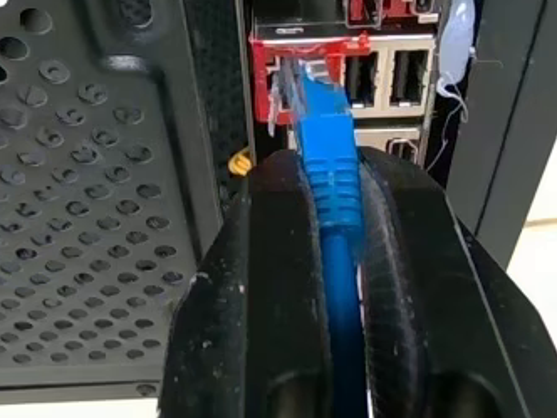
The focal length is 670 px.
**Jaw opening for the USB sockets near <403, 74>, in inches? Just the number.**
0.6

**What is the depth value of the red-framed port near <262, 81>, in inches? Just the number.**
4.7

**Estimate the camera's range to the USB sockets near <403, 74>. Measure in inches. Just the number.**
4.7

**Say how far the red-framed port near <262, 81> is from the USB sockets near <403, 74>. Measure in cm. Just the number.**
2.6

